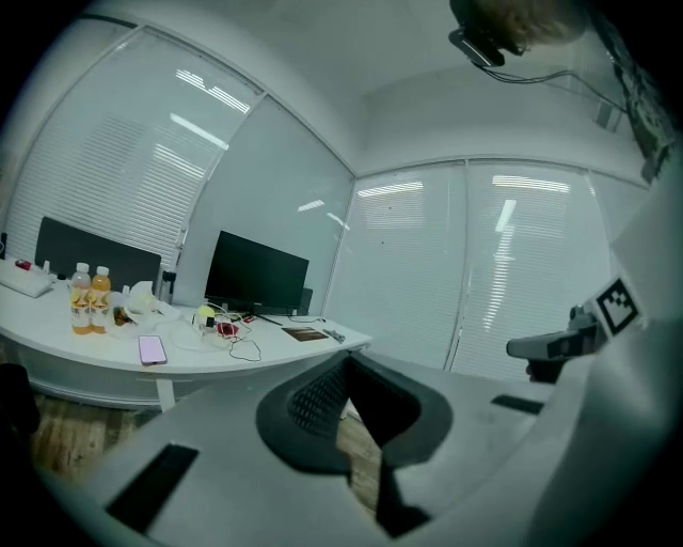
Estimate, in the real 3D scene, the distance from the spot at pixel x=328, y=236 to the spot at pixel x=411, y=138. In centimeters, please. About 143 cm
The spot at pixel x=372, y=145 or the spot at pixel x=233, y=246: which one is nearer the camera? The spot at pixel x=233, y=246
How much extra depth does the spot at pixel x=343, y=297 have over the spot at pixel x=410, y=278? In centimeters, please. About 33 cm
Which of the spot at pixel x=411, y=138 and the spot at pixel x=240, y=190 is the camera farther from? The spot at pixel x=411, y=138
depth from camera for the spot at pixel x=328, y=236
In centimeters, please. About 151 cm
Using depth, how far is the spot at pixel x=240, y=190 from the spot at pixel x=372, y=145? In centimeters, please. About 166 cm
